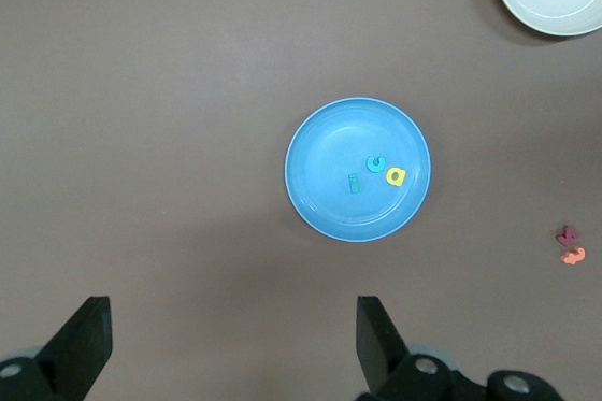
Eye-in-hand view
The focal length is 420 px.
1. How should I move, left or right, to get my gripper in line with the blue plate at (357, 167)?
right
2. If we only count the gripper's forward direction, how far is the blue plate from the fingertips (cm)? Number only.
41.9
